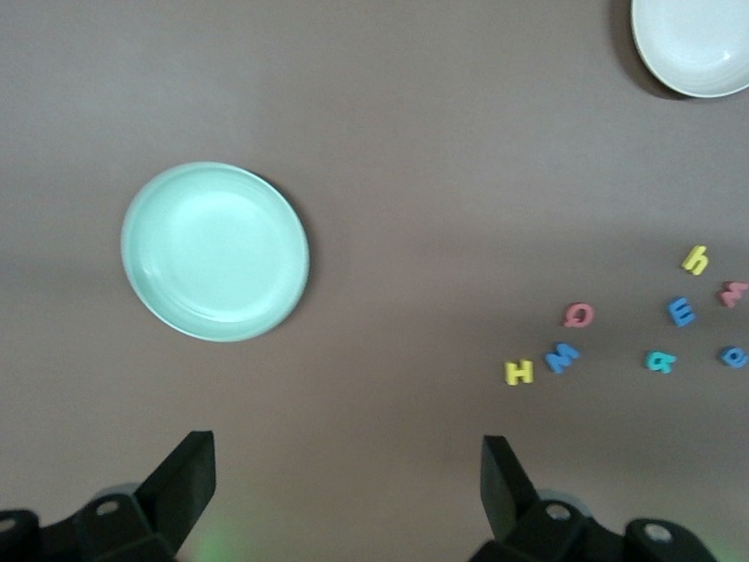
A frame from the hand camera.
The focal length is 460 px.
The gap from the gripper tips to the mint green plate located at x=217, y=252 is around 0.410 metres.
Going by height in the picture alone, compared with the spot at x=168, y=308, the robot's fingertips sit lower.
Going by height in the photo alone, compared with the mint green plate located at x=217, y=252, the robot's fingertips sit lower.
